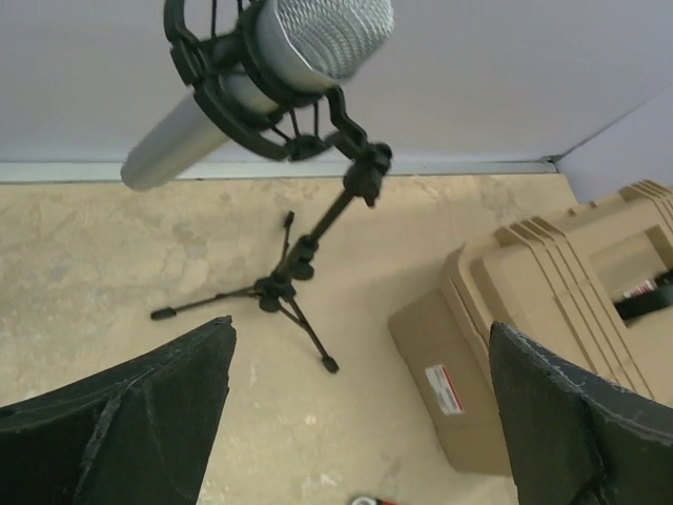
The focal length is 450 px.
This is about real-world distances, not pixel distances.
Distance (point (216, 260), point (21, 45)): 245 mm
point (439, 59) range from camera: 489 mm
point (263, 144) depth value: 212 mm
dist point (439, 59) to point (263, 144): 353 mm
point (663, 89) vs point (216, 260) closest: point (216, 260)
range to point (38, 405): 84 mm
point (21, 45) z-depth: 370 mm
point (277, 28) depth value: 187 mm
